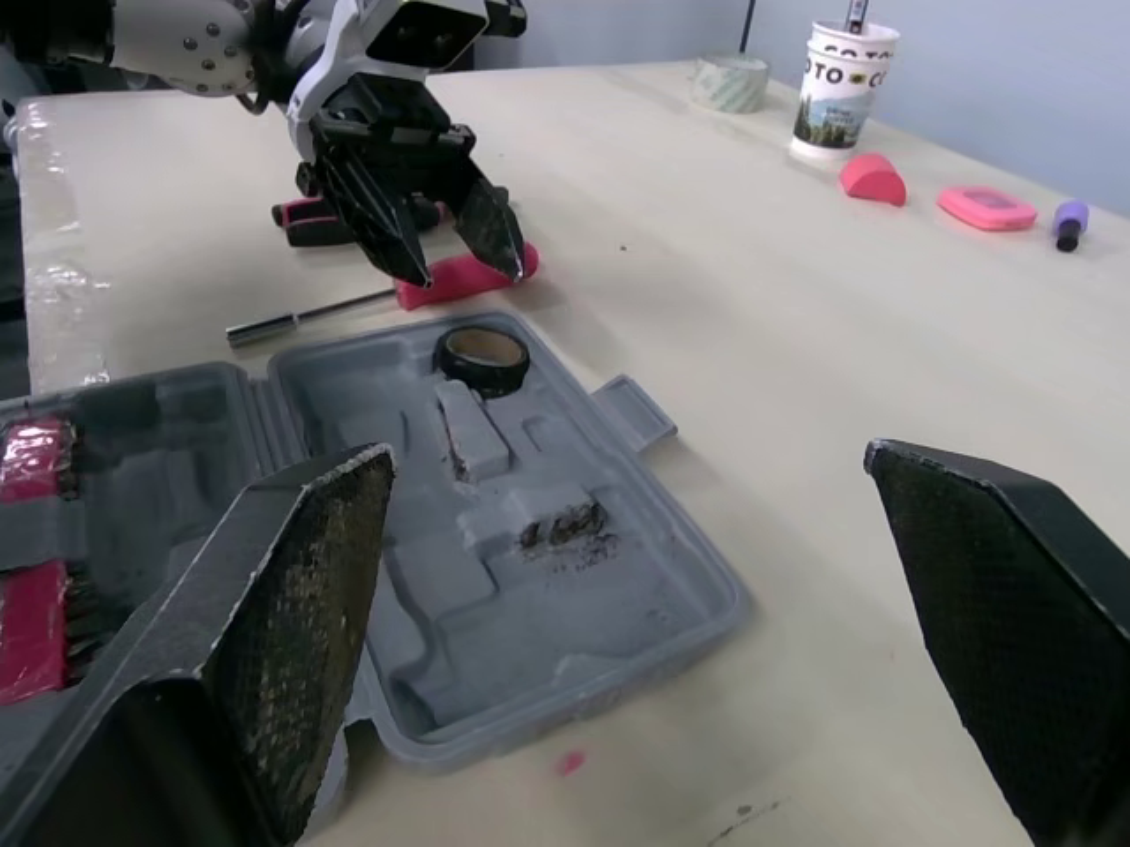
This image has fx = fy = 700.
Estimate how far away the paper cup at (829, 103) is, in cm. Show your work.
Physical span: about 5.7 cm
Edges: (801, 98), (870, 112)
Apparent span = sqrt((870 - 801)^2 + (112 - 98)^2) = 70 px
Depth = focal length * physical span / apparent span = 700 * 5.7 / 70 = 57.0 cm
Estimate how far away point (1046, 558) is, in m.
0.065
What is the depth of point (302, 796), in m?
0.069
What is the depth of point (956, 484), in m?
0.079
